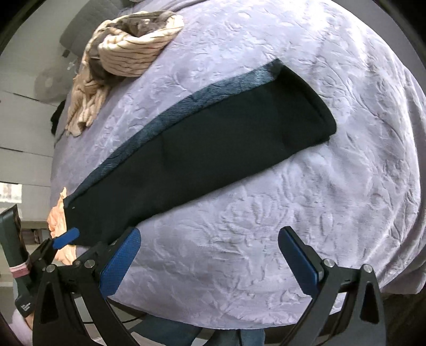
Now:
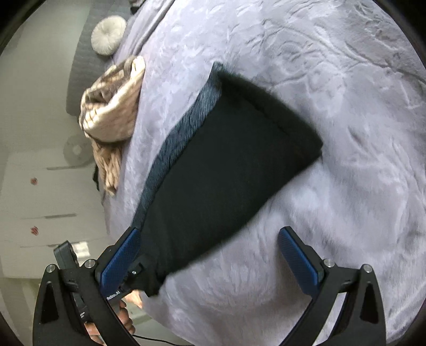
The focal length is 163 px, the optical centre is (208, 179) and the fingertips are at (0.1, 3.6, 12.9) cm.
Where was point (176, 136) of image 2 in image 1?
[221, 87]
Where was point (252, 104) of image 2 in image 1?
[304, 95]
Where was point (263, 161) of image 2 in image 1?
[296, 129]
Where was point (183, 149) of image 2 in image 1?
[223, 99]
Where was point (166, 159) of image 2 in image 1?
[200, 101]
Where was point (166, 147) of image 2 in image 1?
[207, 92]
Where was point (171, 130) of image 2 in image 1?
[217, 82]
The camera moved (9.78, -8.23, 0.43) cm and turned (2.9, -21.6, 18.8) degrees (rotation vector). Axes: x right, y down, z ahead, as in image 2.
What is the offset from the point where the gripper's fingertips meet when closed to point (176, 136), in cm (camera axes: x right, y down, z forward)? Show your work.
In image 1: (221, 87)
Lens distortion: significant, but it mostly cancels in the depth
Corrected for the turn = (221, 87) rotated by (-2.9, 21.6, -18.8) degrees = (253, 82)
Shift in x = 253 − 176 = 77 px
Pixels from centre = 253 − 208 = 45 px
Depth = (focal length × move right − pixels from centre × move ahead) ÷ shift = (163 × 9.78 − 45 × 0.43) ÷ 77 = (1594.14 − 19.35) ÷ 77 = 1574.79 ÷ 77 = 20.5 cm
Right of the camera ≈ -4.2 cm
Down from the camera ≈ -5.6 cm
Offset = (right, down, depth) − fingertips = (-4.2, -5.6, 20.5) − (0.1, 3.6, 12.9) = (-4.3, -9.2, 7.6) cm
Between the fingers? no
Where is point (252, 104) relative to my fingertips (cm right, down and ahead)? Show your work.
In image 1: (304, 95)
Lens distortion: too large to triangulate
Estimated depth ≈ 11.6 cm
Right of the camera ≈ 3.5 cm
Down from the camera ≈ -5.9 cm
Offset = (right, down, depth) − fingertips = (3.5, -5.9, 11.6) − (0.1, 3.6, 12.9) = (3.4, -9.5, -1.3) cm
Between the fingers? no
